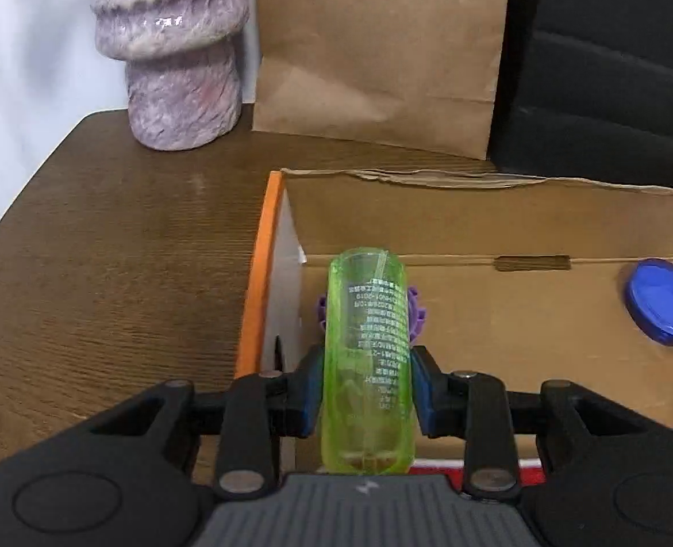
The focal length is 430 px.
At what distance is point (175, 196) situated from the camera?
0.31m

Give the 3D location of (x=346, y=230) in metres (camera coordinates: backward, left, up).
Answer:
(-0.241, -0.005, 0.024)

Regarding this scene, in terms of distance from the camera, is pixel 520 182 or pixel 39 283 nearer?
pixel 520 182

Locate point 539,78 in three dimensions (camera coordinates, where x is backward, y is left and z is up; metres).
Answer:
(-0.272, -0.151, 0.145)

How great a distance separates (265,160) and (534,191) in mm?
211

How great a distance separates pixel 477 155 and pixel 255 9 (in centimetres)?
24.1

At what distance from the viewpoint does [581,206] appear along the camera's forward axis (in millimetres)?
230

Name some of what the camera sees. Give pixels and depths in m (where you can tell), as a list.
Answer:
- wooden table (102, 270): 0.257 m
- blue lid (666, 299): 0.223 m
- brown paper bag (383, 5): 0.278 m
- clear green bottle (367, 356)
- open cardboard box (487, 212): 0.234 m
- purple vase (168, 11): 0.246 m

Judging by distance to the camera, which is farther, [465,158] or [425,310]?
[465,158]

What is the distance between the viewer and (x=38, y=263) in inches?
10.20

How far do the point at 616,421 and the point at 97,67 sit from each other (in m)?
0.53

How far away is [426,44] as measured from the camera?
0.29 metres

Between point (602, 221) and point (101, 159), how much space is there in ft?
1.34

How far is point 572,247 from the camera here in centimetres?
25.6

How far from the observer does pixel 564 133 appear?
300mm

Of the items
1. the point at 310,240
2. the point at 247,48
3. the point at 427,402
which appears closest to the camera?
the point at 427,402

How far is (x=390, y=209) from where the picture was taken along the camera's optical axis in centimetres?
23.2

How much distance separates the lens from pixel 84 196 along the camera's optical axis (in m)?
0.31
